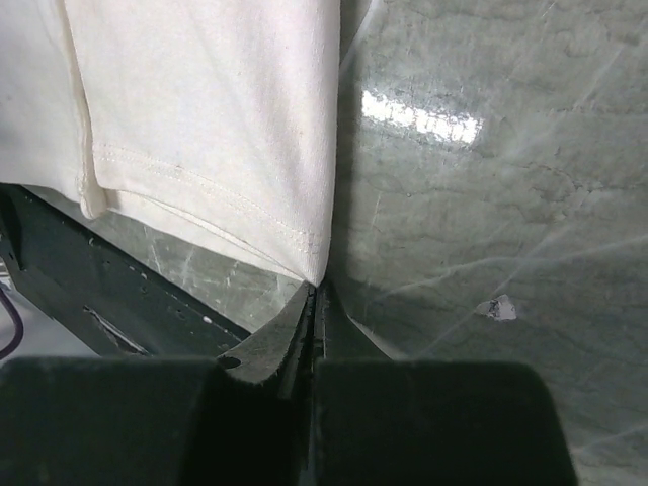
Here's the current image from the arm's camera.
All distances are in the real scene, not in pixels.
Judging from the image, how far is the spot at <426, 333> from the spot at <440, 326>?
0.006 metres
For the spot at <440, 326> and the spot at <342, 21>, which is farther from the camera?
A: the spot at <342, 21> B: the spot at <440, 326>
B
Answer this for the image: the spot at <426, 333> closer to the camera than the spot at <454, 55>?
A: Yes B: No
B
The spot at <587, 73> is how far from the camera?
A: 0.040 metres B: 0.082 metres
B
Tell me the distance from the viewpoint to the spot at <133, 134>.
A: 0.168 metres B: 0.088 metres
A
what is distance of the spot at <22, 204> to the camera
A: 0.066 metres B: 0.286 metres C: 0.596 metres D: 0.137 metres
B
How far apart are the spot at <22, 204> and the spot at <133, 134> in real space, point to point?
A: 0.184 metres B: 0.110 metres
A
